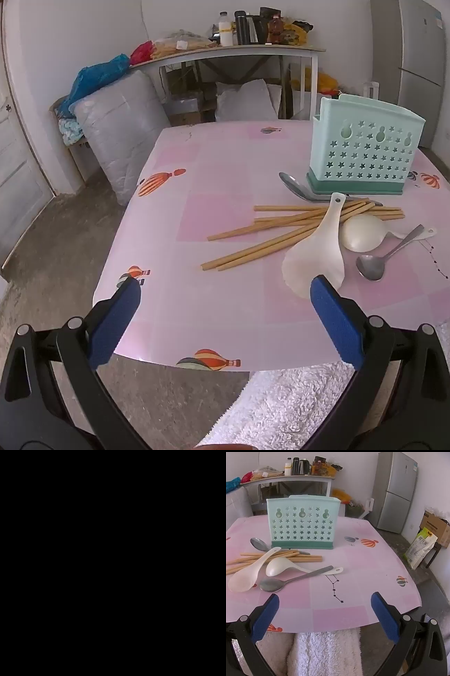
Prompt: i need the depth for the rice bag at (420, 550)
Tell me briefly.
Response: Estimated at 1123 millimeters.

Prompt: Range to the mint-green utensil holder at (302, 524)? Answer in a sentence.
Response: It's 275 millimeters away.

Prompt: Which one is closer to the lens, the metal spoon at (272, 585) or the spot at (273, 650), in this image? Answer in a sentence.
Response: That's the spot at (273, 650).

Prompt: Compute the norm of the vector from the rice bag at (420, 550) to the fridge at (394, 491). Tell me briefly.
Response: ~1144 millimeters

Prompt: Tell me which of the translucent rice paddle at (244, 577) and the pink table at (362, 570) is more distant from the lens. Tell me briefly.
Response: The pink table.

